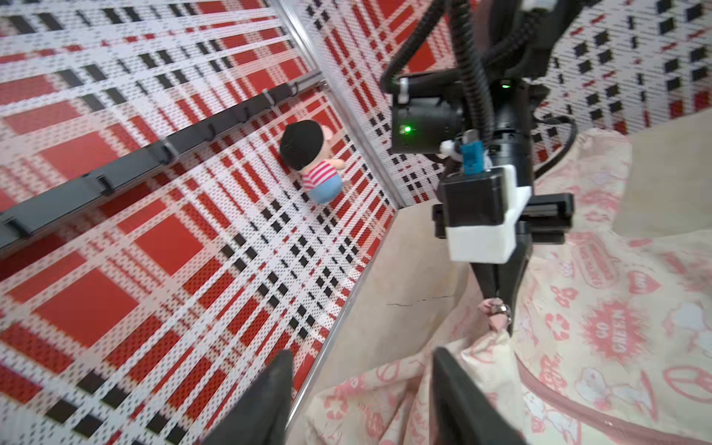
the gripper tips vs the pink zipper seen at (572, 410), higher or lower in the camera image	Higher.
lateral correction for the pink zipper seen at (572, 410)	Right.
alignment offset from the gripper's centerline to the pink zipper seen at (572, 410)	Right 20.4 cm, down 17.3 cm.
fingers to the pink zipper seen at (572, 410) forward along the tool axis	7.4 cm.
